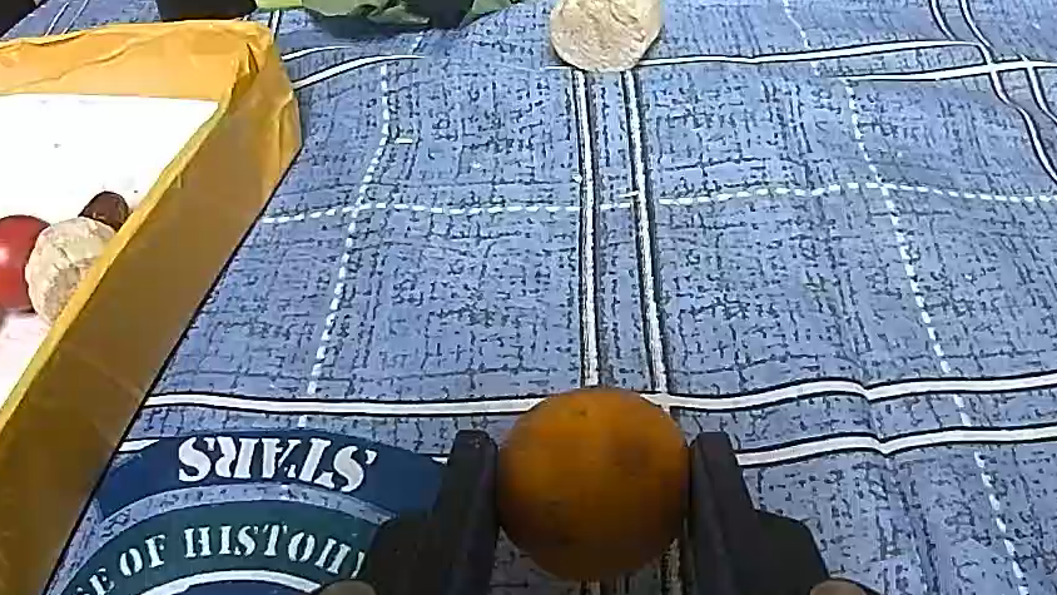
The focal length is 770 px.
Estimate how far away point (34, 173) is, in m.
0.250
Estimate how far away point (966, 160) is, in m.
0.227
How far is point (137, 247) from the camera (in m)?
0.165
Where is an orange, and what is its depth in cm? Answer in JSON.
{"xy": [592, 482], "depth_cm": 10.7}
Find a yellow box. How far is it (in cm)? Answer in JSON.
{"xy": [98, 357], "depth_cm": 15.3}
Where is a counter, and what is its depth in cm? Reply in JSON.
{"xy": [850, 222], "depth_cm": 20.8}
